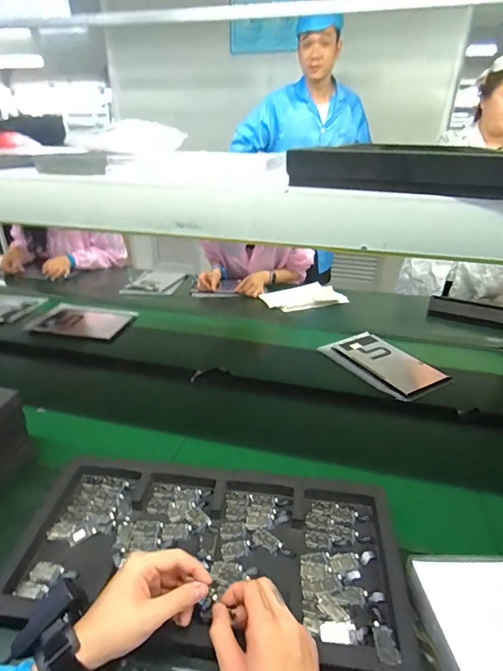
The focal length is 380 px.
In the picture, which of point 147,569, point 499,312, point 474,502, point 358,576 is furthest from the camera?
point 499,312

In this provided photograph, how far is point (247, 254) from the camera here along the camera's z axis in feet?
4.679

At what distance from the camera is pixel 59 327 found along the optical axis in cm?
109.7

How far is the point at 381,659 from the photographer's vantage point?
389 millimetres

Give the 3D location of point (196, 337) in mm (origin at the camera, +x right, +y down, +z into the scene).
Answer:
(-147, 6, 1017)

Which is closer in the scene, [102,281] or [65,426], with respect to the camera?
[65,426]

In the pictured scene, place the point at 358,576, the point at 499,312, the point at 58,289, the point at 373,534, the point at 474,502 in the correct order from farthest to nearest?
the point at 58,289 > the point at 499,312 > the point at 474,502 > the point at 373,534 > the point at 358,576

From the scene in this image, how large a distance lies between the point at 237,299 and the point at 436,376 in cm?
68.0

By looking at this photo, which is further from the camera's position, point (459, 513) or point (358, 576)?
point (459, 513)

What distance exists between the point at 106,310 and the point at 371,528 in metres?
0.988

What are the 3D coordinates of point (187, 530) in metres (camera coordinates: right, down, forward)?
(-0.089, 0.270, 0.523)

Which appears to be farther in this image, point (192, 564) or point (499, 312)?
point (499, 312)

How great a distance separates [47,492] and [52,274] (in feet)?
3.564

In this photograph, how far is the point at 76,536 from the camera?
51.5 cm

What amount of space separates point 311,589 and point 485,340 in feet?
2.891

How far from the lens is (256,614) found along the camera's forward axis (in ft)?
1.193

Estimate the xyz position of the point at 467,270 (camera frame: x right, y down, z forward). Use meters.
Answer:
(0.917, -0.275, 1.602)

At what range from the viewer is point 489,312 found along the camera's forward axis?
117.4 cm

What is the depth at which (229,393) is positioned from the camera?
841 millimetres

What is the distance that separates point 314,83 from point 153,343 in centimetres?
132.7

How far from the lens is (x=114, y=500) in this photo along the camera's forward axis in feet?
1.843

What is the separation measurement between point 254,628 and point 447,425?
1.749 feet

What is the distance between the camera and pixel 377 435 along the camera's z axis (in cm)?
73.9
